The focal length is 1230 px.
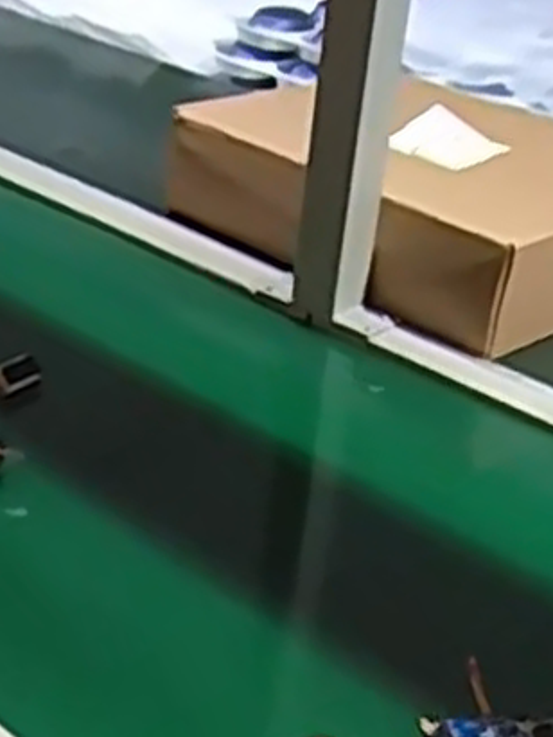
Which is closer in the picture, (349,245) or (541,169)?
(349,245)

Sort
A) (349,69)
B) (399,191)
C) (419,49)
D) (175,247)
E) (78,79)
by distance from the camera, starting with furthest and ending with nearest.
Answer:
(78,79)
(419,49)
(175,247)
(399,191)
(349,69)

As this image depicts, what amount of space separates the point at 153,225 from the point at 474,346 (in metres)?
0.299

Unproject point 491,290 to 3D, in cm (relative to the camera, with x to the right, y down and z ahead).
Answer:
(13.8, -4.9, 80.7)

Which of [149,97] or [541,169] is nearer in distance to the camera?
[541,169]

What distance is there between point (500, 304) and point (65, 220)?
0.362 m

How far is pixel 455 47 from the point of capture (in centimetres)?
132.5

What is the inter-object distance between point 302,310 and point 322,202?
77mm

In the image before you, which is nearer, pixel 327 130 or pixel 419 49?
pixel 327 130

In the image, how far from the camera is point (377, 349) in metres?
0.823

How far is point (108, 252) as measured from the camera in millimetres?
966

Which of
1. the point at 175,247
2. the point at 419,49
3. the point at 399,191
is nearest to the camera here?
the point at 399,191

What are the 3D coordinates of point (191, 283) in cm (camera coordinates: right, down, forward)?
(-6.3, -6.1, 91.2)

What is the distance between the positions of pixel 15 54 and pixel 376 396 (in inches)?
33.71

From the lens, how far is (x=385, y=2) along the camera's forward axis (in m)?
0.765

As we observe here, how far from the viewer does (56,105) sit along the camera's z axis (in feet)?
4.853

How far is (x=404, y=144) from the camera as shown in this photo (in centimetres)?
95.1

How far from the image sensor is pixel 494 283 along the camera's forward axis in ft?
2.643

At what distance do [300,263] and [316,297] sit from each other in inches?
1.01

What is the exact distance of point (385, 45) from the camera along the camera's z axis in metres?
0.784

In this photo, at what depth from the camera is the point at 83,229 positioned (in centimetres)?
98.0

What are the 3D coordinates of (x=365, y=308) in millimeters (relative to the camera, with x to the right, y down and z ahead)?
(60, -40, 848)

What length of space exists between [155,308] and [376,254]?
179mm
